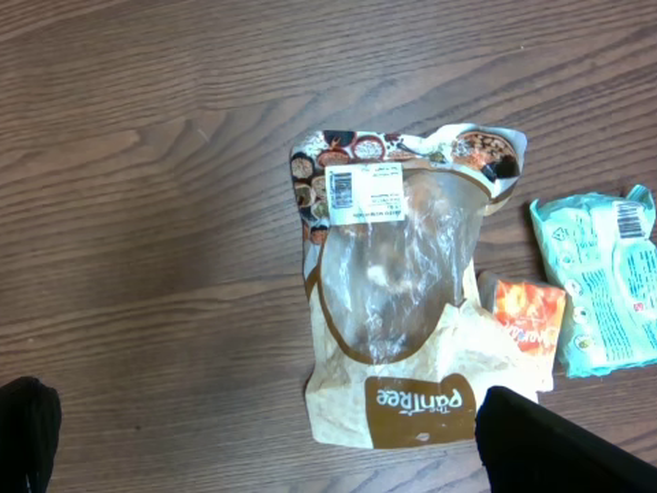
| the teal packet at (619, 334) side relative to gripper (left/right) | Right. |
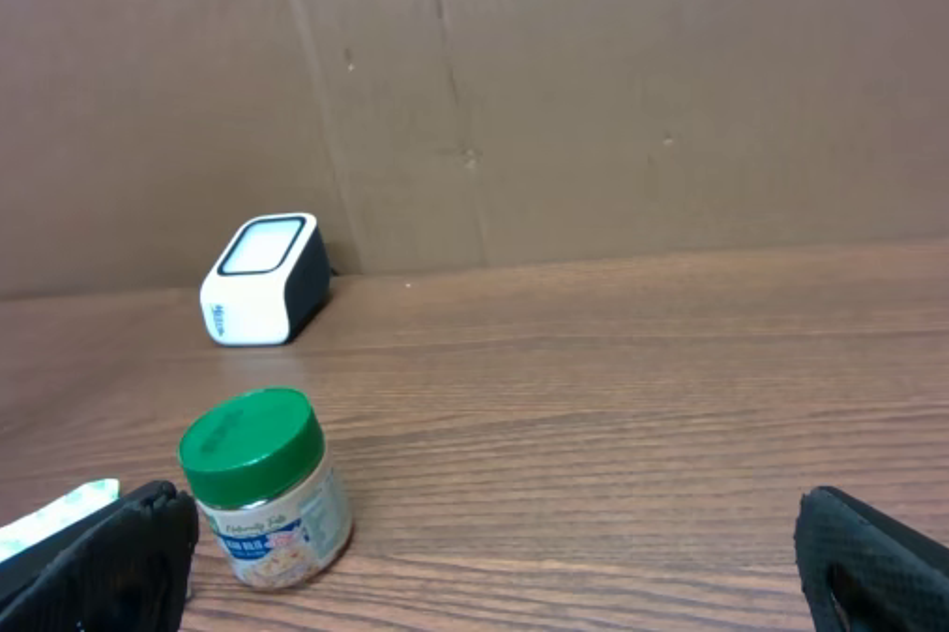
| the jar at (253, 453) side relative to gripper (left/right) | Left. |
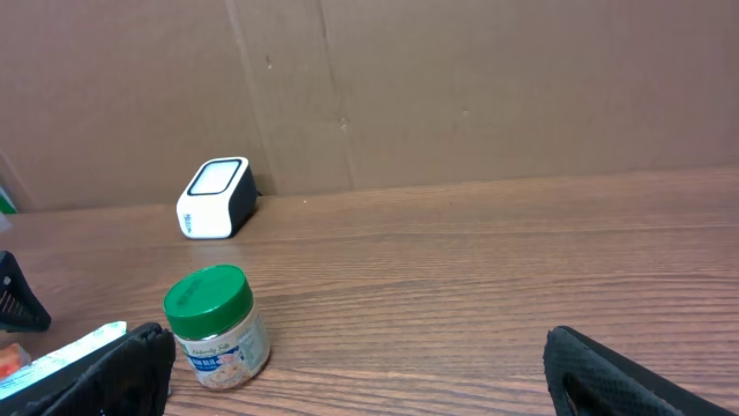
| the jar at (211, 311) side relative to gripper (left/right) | Left. |
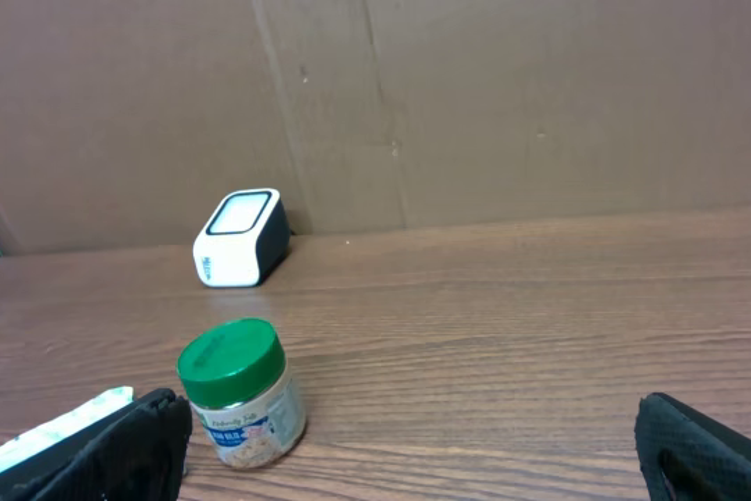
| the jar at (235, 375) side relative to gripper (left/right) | Left. |
